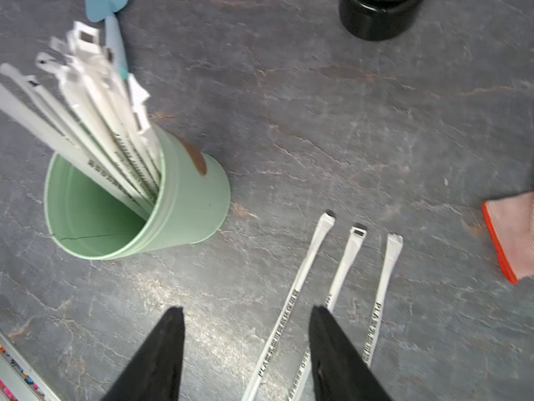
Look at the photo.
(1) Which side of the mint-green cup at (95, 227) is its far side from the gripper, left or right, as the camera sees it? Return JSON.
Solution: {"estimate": "left"}
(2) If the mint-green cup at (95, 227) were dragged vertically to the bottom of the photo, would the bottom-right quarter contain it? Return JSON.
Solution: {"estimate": "no"}
